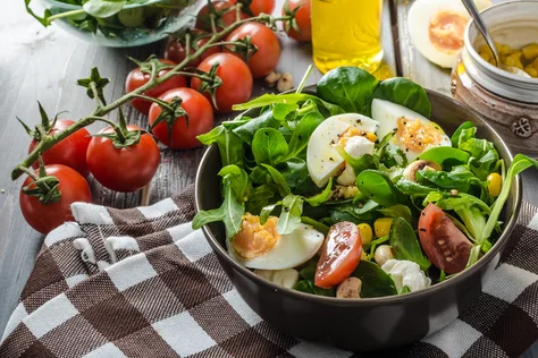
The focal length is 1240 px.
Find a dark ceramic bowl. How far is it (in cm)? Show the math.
Pixel: (361, 312)
Edge pixels: (238, 291), (504, 246)
Apparent size = sqrt((504 - 238)^2 + (291 - 246)^2) = 270 px
True size: about 13.5 cm
Depth = focal length * true size / apparent size = 1240 * 13.5 / 270 = 62.0 cm
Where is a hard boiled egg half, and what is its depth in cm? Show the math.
Pixel: (272, 245)
Edge pixels: (228, 243), (320, 246)
Apparent size = sqrt((320 - 228)^2 + (246 - 243)^2) = 92 px
True size: about 4.8 cm
Depth = focal length * true size / apparent size = 1240 * 4.8 / 92 = 64.7 cm
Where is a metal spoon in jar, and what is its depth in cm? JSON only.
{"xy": [471, 6], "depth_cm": 78.9}
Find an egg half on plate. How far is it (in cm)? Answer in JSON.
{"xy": [440, 24], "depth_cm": 87.4}
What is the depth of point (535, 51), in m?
0.813
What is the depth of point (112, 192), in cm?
78.3
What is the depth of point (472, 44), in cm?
80.1
